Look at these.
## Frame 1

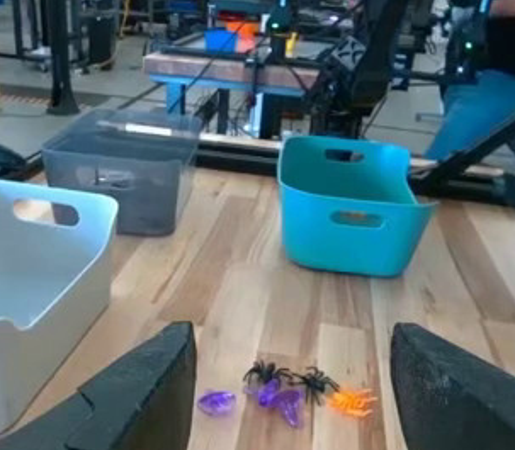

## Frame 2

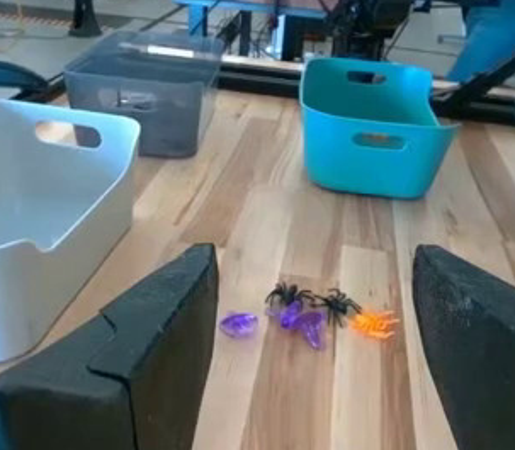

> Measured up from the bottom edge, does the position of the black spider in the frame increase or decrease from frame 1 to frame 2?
increase
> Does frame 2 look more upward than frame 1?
no
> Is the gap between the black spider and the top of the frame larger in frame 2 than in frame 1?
no
